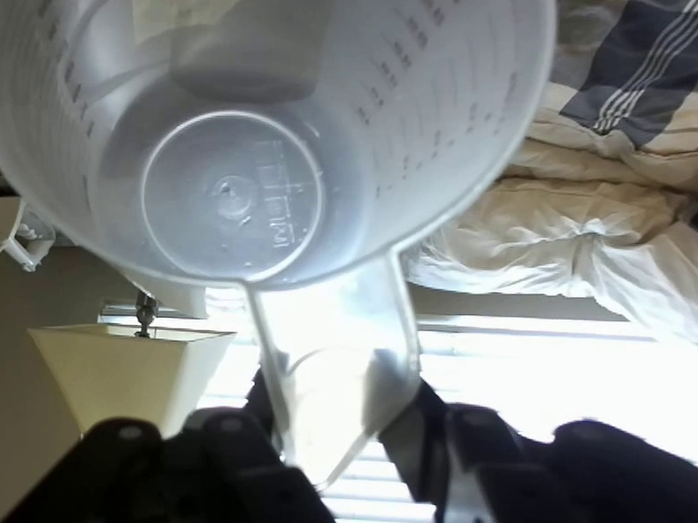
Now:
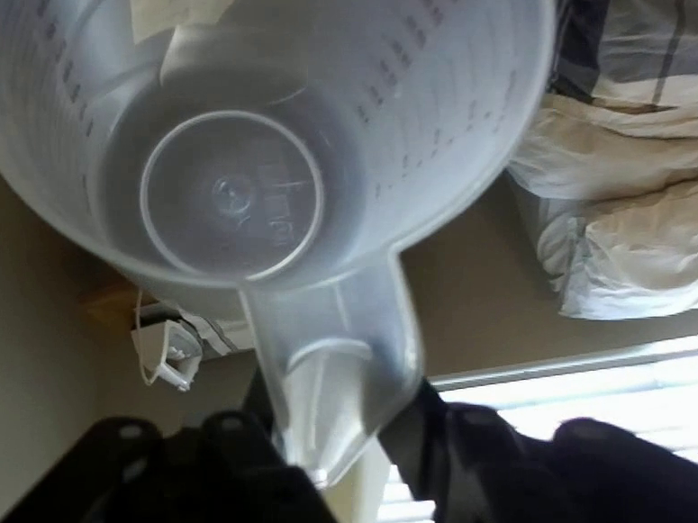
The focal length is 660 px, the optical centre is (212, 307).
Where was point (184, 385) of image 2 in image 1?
[29, 266]
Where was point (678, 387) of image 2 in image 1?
[468, 357]
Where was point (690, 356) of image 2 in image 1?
[484, 333]
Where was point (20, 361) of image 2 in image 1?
out of view
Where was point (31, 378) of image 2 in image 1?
out of view
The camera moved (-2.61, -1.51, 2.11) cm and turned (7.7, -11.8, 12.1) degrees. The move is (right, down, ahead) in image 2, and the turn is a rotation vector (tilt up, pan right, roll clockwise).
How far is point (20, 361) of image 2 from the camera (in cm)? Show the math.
Same point in image 1: out of view, so can't triangulate
Depth by eye ≈ 146.9 cm
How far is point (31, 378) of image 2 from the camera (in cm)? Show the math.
Same point in image 1: out of view, so can't triangulate
Depth by eye ≈ 151.2 cm
